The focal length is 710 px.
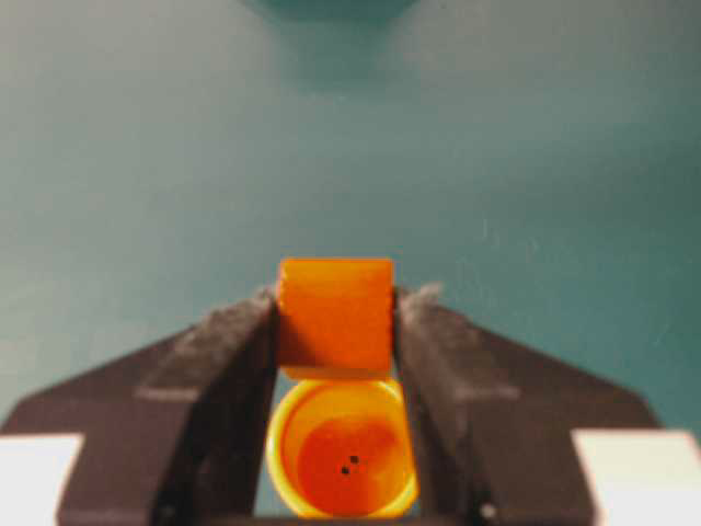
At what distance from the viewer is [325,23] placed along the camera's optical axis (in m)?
0.412

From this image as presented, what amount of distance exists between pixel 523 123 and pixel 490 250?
0.079 m

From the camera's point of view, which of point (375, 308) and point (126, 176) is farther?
point (126, 176)

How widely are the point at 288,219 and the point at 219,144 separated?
6.0 centimetres

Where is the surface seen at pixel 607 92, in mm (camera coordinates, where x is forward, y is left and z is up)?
(390, -143, 99)

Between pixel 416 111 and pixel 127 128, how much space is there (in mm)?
157

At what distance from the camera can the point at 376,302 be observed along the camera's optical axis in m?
0.154

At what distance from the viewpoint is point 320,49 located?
405 mm

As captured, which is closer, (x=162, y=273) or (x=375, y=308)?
(x=375, y=308)

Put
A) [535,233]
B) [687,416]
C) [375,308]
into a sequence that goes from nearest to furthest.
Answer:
[375,308] < [687,416] < [535,233]

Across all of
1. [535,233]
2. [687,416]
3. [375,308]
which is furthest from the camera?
[535,233]

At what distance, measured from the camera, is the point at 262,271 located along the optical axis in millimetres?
352

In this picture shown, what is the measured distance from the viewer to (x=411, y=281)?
34.8cm

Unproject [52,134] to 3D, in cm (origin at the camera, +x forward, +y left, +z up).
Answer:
(38.5, 15.9, 7.5)

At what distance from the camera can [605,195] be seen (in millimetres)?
365

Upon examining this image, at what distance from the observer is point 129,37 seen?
16.16 inches

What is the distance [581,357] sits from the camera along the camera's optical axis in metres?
0.332

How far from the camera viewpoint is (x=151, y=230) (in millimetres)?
361

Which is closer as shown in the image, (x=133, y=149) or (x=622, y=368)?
(x=622, y=368)

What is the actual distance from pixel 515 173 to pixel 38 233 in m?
0.246

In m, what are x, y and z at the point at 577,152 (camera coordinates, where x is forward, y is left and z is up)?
(0.375, -0.122, 0.063)

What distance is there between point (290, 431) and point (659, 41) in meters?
0.304

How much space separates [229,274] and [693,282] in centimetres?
22.7
